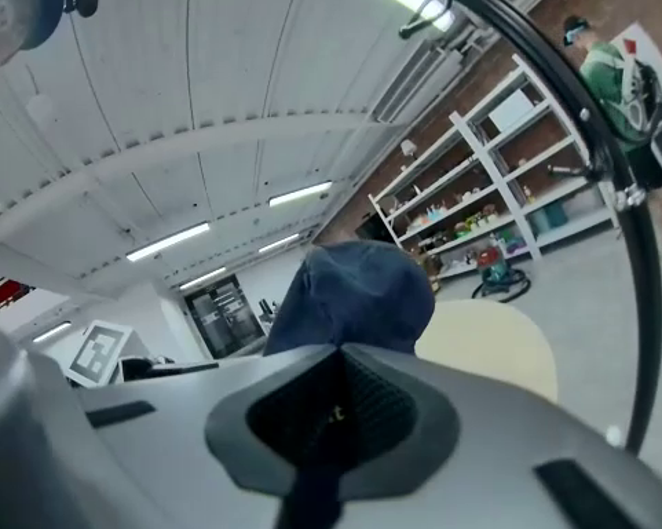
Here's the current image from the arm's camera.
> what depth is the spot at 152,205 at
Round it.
Maybe 214 centimeters.
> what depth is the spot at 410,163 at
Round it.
Maybe 333 centimeters.
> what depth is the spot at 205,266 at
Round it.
Maybe 506 centimeters.
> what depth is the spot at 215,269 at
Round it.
Maybe 493 centimeters.
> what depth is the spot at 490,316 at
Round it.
Maybe 52 centimeters.
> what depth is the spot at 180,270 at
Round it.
Maybe 466 centimeters.
